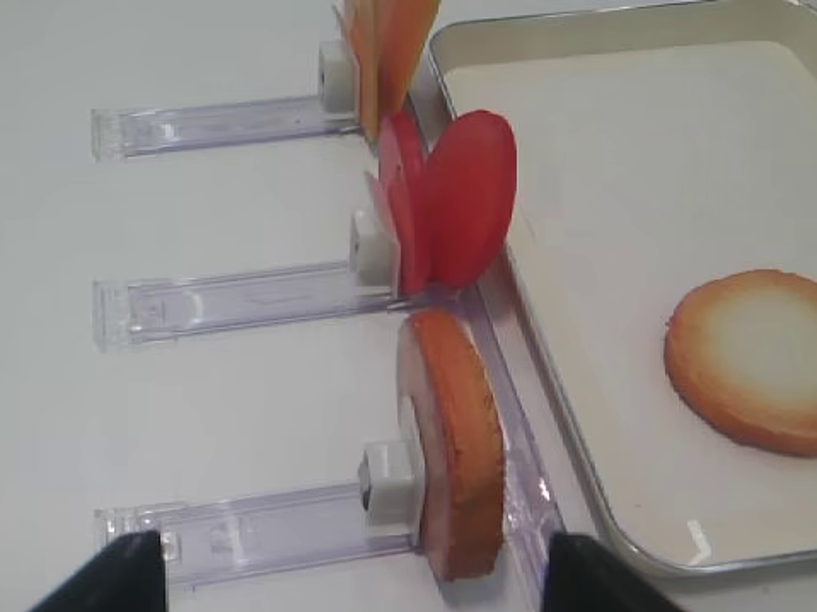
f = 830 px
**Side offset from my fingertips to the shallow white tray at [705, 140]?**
21.0 cm to the right.

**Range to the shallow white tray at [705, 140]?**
About 48.7 cm.

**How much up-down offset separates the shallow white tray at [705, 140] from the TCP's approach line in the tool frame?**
1.6 cm up.

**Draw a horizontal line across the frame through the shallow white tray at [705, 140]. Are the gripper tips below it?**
Yes.

